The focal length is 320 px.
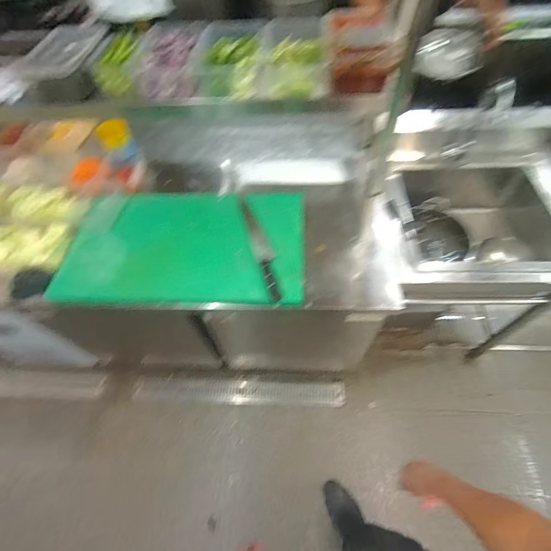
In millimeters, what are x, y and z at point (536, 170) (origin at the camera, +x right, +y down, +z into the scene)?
(864, -348, 1050)

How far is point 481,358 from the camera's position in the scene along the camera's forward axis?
1451 millimetres

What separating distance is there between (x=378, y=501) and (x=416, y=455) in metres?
0.240

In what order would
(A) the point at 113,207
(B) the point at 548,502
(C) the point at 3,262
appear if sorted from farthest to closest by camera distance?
(B) the point at 548,502
(A) the point at 113,207
(C) the point at 3,262

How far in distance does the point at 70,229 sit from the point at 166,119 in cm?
54.9

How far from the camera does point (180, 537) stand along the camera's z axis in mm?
1177

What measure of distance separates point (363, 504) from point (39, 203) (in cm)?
155.4

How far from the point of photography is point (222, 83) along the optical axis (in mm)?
832

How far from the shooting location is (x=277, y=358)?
1459mm

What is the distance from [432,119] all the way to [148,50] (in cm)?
97.5

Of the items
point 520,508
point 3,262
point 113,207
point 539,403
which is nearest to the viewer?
point 520,508

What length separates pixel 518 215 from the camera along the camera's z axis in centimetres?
117.9

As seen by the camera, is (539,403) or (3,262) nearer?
(3,262)

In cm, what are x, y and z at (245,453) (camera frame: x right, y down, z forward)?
(-12.7, 74.3, 132.1)

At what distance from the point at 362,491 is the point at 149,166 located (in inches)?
57.69

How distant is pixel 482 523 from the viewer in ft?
1.473

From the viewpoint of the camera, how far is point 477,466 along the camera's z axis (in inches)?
51.97

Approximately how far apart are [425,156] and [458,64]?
1.243ft

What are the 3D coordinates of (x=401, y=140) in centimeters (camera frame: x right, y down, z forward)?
(52.1, -55.7, 130.8)

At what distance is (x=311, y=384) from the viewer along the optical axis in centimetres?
143.2

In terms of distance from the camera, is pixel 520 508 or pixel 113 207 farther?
pixel 113 207

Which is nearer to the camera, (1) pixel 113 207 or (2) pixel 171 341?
(1) pixel 113 207

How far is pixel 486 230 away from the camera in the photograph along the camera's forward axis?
3.875ft
